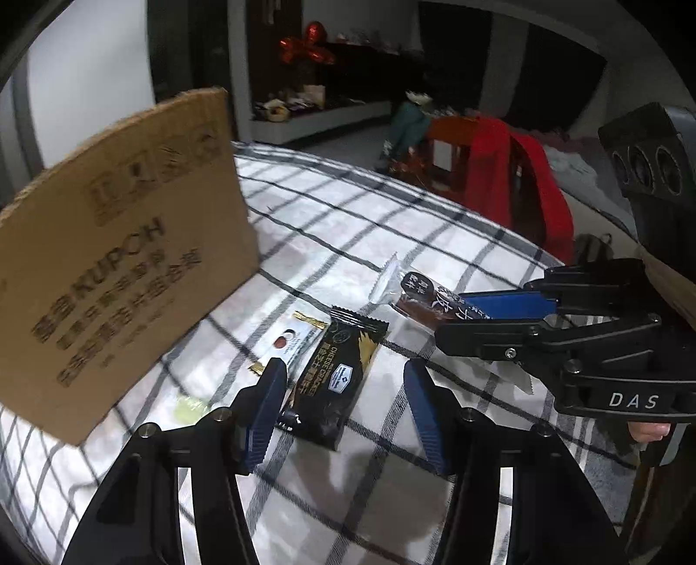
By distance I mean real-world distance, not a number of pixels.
Operator: distance between pixel x=303, y=217 and pixel x=245, y=100? Answer in a sentence.
Robot: Pixel x=303, y=217 and pixel x=245, y=100 sit about 96.7 inches from each other.
Operator: Give me the range from the camera to pixel x=245, y=100. Answer in a sentence.
Robot: The camera is separated from pixel x=245, y=100 by 72.2 inches.
Operator: Estimate, in the real 3D scene, the distance from pixel x=184, y=271 to pixel x=567, y=323. Answer in a sentence.
Robot: The straight-line distance between pixel x=184, y=271 and pixel x=567, y=323 is 12.8 inches.
Operator: Which is nearer in depth, pixel x=472, y=289 or pixel x=303, y=217? Answer in a sentence.
Robot: The nearer to the camera, of pixel x=472, y=289 and pixel x=303, y=217, is pixel x=472, y=289.
Operator: Now find how far pixel x=467, y=245 is from pixel x=212, y=278. Answer in a sentence.
Robot: Pixel x=212, y=278 and pixel x=467, y=245 are 9.4 inches apart.
Operator: Of pixel x=567, y=323 and pixel x=184, y=271, which lies nearer to the camera? Answer in a sentence.
Robot: Comparing how far pixel x=567, y=323 and pixel x=184, y=271 are from the camera, the nearer is pixel x=184, y=271.
Operator: Report the depth value at pixel x=467, y=245. Answer in a sentence.
Robot: The distance between the lens and pixel x=467, y=245 is 10.0 inches.
Operator: Estimate how far from the lens pixel x=212, y=278 is. Answer in a sentence.
Robot: The camera's distance to pixel x=212, y=278 comes out to 6.9 inches.
